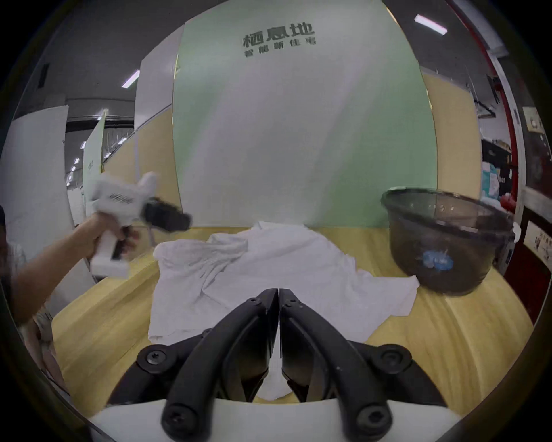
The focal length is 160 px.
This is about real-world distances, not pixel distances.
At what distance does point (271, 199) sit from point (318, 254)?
0.940 feet

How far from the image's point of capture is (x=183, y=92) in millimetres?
548

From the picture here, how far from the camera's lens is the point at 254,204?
628mm

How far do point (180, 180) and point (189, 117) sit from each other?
30.7 centimetres

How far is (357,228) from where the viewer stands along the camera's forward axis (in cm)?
53.9

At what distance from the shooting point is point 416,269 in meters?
0.235

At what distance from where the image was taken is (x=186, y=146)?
0.631 m

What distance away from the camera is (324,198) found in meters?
0.552

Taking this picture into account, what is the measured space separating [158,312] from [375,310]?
1.324 feet

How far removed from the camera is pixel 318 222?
22.99 inches

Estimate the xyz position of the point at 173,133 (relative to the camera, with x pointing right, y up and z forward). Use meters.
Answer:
(-0.503, 0.433, 0.627)

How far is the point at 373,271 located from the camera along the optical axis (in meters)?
0.314

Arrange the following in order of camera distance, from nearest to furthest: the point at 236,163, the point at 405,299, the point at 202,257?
the point at 405,299 → the point at 202,257 → the point at 236,163

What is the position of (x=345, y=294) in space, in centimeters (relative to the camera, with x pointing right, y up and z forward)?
(12.9, -13.6, 26.9)

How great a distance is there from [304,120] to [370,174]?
0.946 ft

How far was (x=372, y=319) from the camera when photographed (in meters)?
0.202

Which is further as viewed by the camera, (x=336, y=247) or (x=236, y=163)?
(x=236, y=163)

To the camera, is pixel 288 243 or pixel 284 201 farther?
pixel 284 201

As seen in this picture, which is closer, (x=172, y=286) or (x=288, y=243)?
(x=172, y=286)

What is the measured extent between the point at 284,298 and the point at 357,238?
0.459m

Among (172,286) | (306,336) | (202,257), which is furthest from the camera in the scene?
(202,257)

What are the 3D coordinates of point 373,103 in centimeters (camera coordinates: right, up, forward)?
(33.3, 40.3, 39.7)
